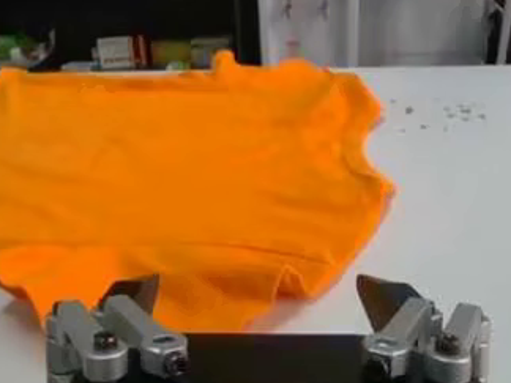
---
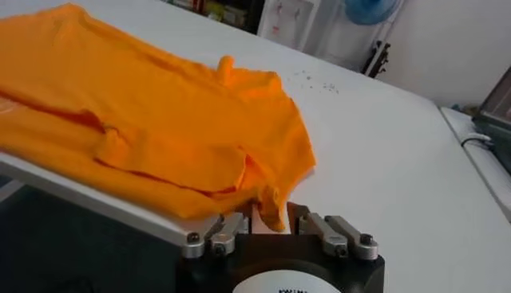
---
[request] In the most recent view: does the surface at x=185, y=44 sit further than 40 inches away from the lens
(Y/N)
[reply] N
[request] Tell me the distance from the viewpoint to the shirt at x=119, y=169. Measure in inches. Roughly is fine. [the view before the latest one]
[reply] 17 inches
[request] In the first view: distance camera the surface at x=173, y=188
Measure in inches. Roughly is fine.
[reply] 16 inches
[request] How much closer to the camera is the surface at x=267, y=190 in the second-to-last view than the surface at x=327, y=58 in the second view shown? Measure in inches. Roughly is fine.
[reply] 61 inches
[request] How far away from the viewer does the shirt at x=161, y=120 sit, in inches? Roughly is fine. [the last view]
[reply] 14 inches
